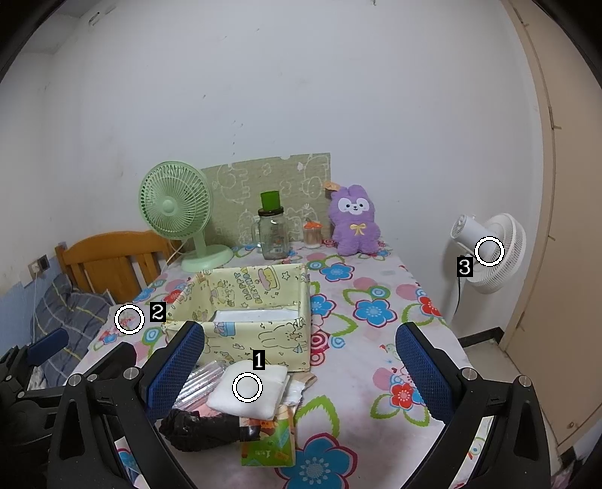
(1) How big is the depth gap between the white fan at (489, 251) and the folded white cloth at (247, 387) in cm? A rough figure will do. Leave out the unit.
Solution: 35
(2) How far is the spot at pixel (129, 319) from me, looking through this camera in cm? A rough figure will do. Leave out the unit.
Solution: 41
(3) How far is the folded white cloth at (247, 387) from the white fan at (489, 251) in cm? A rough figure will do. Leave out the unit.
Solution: 76
